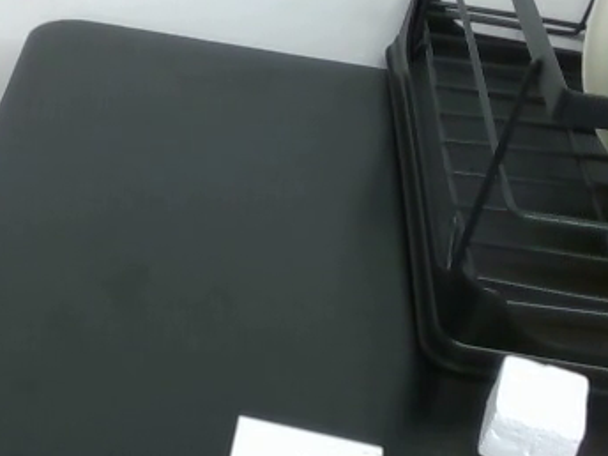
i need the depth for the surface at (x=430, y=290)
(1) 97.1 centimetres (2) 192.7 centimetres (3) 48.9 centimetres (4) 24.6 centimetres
3
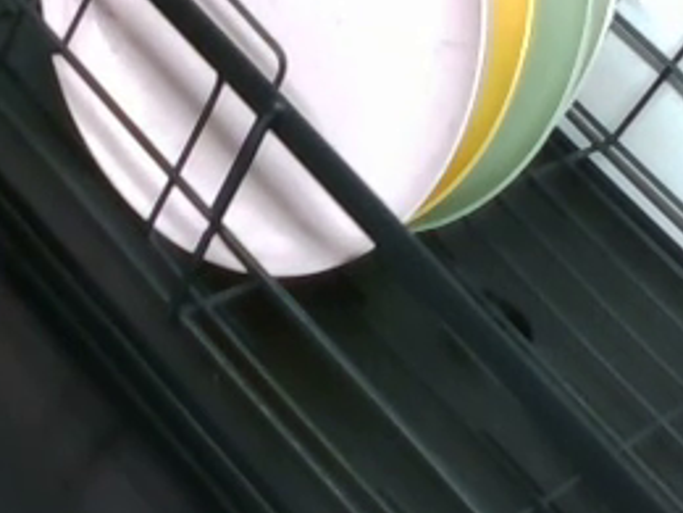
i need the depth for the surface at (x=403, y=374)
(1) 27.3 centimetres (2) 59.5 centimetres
2
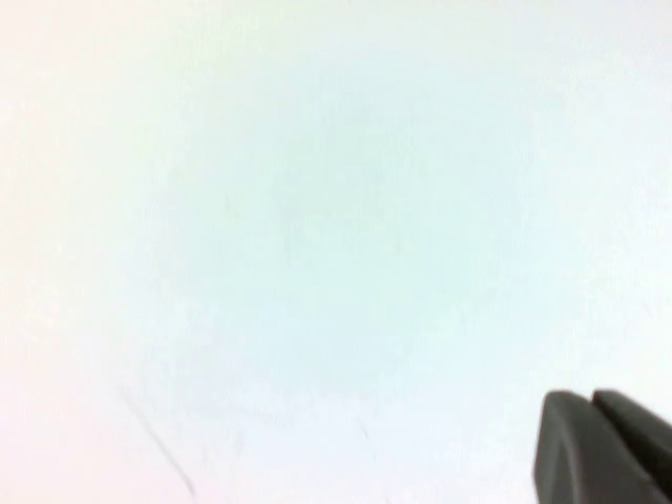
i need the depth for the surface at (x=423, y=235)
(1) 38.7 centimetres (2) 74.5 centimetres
1
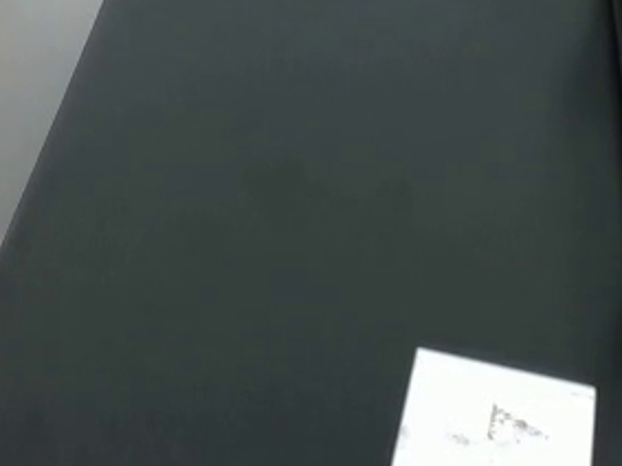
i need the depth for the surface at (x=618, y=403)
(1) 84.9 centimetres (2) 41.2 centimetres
2
